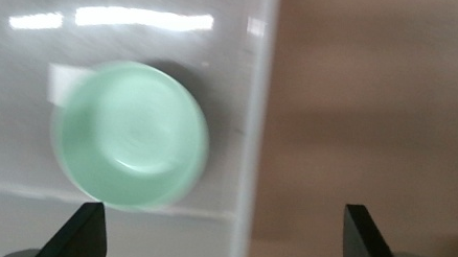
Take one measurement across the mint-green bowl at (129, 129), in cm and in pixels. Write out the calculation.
Actual size ≈ 12.0 cm
Edge pixels: (82, 189), (183, 87)
Size in the image = √((183 − 82)² + (189 − 87)²) = 144 px
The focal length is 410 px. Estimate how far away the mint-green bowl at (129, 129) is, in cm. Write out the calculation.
Distance from the camera = focal length × actual size / size in the image = 410 × 12.0 / 144 = 34.2 cm
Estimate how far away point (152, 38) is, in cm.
35.2
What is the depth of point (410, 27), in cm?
34.6
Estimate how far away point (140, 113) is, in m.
0.36
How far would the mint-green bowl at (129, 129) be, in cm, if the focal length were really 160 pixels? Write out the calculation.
Distance from the camera = focal length × actual size / size in the image = 160 × 12.0 / 144 = 13.3 cm
